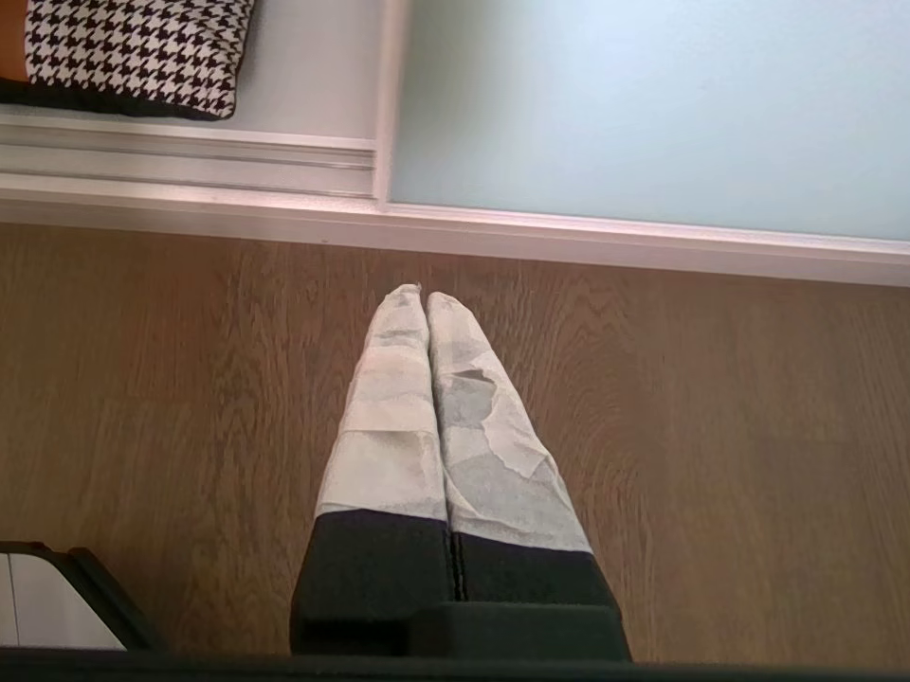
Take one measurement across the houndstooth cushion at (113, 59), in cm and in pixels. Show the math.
Real span ~ 23.9 cm
Edge pixels: (26, 59), (240, 59)
Span in pixels = 240 - 26 = 214 px
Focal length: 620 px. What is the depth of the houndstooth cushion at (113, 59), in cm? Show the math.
Depth = focal length * real span / span in pixels = 620 * 23.9 / 214 = 69.2 cm
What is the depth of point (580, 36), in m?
0.499
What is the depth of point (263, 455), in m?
0.725
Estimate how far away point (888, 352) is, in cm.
82.7
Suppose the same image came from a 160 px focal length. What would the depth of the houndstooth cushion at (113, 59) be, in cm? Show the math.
Depth = focal length * real span / span in pixels = 160 * 23.9 / 214 = 17.9 cm
